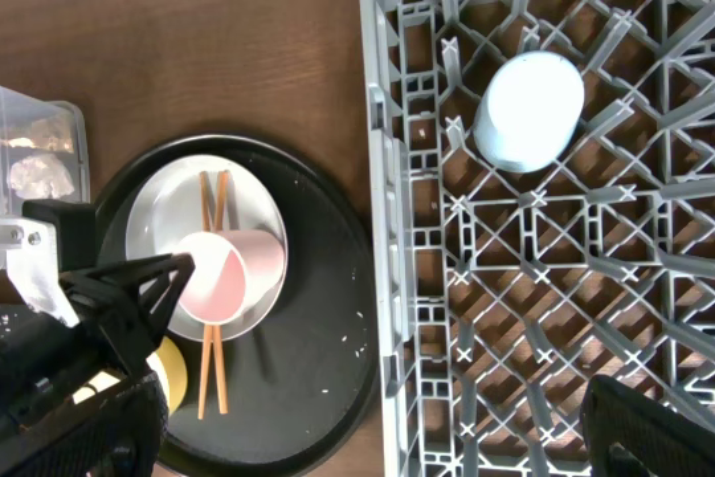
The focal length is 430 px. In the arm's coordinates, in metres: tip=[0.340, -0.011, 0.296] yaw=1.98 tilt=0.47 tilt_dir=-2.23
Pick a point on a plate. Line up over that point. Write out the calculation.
Plate: pixel (166, 217)
Spot straight below the gripper: (448, 272)
Gap right in the picture ≈ -0.297 m
Gap up in the picture ≈ 0.048 m
Picture right, in the arm's axes = (cos(yaw), sin(yaw)) = (cos(1.98), sin(1.98)) = (-0.398, 0.917)
Picture up, in the arm's axes = (-sin(yaw), cos(yaw)) = (-0.917, -0.398)
Move = gap right × picture right + gap up × picture up = -0.297 × (-0.398, 0.917) + 0.048 × (-0.917, -0.398) = (0.074, -0.291) m
Goal = tip + move = (0.340, -0.011) + (0.074, -0.291) = (0.414, -0.302) m
Length of the move = √(0.074² + (-0.291)²) = 0.300 m
Already lined up (within 0.02 m)? 0.300 ≥ 0.02, so no
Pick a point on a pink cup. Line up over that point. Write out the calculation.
Pink cup: pixel (240, 256)
Spot straight below the gripper: (448, 272)
Gap right in the picture ≈ -0.166 m
Gap up in the picture ≈ 0.014 m
Picture right, in the arm's axes = (cos(yaw), sin(yaw)) = (cos(1.98), sin(1.98)) = (-0.398, 0.917)
Picture up, in the arm's axes = (-sin(yaw), cos(yaw)) = (-0.917, -0.398)
Move = gap right × picture right + gap up × picture up = -0.166 × (-0.398, 0.917) + 0.014 × (-0.917, -0.398) = (0.053, -0.158) m
Goal = tip + move = (0.340, -0.011) + (0.053, -0.158) = (0.393, -0.169) m
Length of the move = √(0.053² + (-0.158)²) = 0.167 m
Already lined up (within 0.02 m)? 0.167 ≥ 0.02, so no
